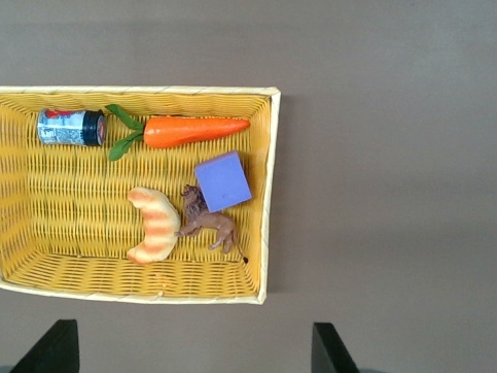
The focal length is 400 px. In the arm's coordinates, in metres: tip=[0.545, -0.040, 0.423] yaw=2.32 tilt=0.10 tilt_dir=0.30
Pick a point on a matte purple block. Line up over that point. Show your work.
Matte purple block: pixel (221, 179)
Where the gripper would land: (226, 176)
Error right in the picture ≈ -0.005 m
Error up in the picture ≈ -0.004 m
Picture right, in the arm's axes = (cos(yaw), sin(yaw)) = (cos(2.32), sin(2.32)) = (-0.681, 0.732)
Picture up, in the arm's axes = (-sin(yaw), cos(yaw)) = (-0.732, -0.681)
Move = error right × picture right + error up × picture up = -0.005 × (-0.681, 0.732) + (-0.004) × (-0.732, -0.681) = (0.006, -0.001) m
New position = tip + move = (0.545, -0.040) + (0.006, -0.001) = (0.551, -0.041) m
Length of the move = √(0.006² + (-0.001)²) = 0.006 m
Lined up before moving (within 0.02 m)? 0.006 < 0.02, so yes
